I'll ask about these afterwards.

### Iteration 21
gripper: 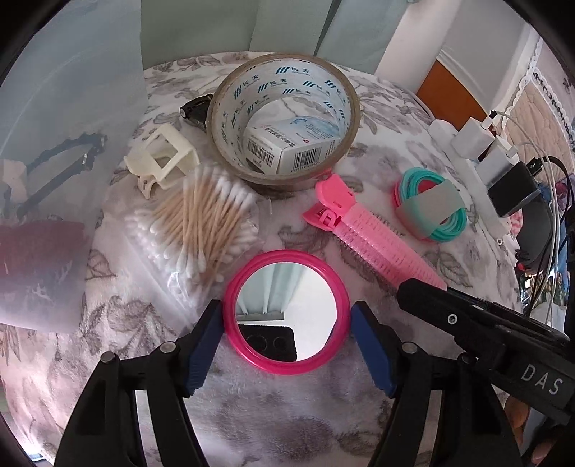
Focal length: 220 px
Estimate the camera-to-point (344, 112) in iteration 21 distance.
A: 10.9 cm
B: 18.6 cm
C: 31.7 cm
A

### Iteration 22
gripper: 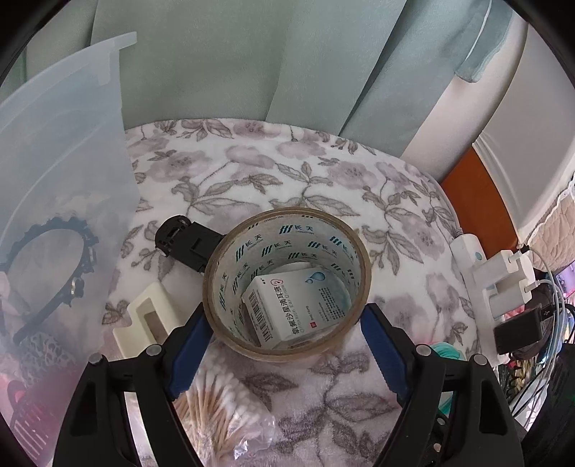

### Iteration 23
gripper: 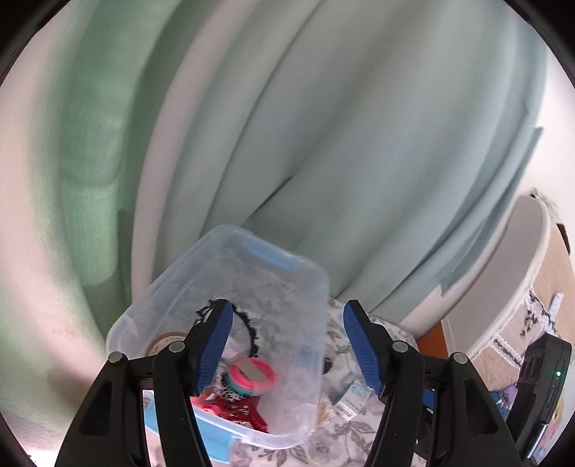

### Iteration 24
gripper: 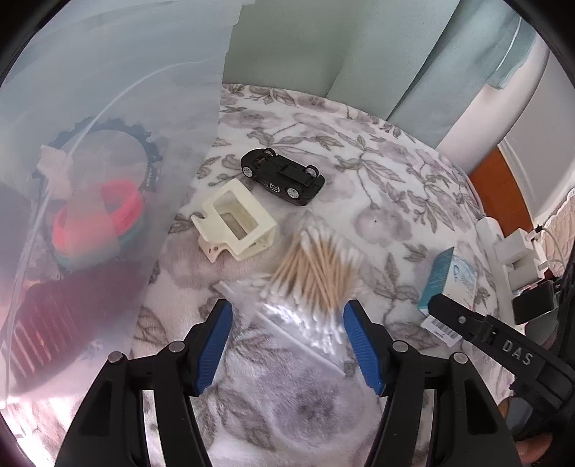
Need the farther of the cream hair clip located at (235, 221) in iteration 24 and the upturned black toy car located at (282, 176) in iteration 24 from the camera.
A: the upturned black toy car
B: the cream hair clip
A
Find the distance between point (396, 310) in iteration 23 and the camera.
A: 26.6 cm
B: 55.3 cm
B
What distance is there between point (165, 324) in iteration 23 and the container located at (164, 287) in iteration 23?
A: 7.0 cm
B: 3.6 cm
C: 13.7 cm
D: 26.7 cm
A
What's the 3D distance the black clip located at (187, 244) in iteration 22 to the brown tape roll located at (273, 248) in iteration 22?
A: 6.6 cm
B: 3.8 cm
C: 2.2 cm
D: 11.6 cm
A
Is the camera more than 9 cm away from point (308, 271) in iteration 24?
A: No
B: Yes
B
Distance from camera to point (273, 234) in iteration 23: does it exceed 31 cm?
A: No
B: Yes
B
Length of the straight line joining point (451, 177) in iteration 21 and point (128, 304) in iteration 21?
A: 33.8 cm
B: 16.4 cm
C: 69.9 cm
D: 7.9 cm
A
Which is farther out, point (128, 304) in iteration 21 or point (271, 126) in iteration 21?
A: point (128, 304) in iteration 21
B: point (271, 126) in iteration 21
B
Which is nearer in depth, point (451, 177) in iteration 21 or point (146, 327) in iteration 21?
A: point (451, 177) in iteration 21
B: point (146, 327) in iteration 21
B
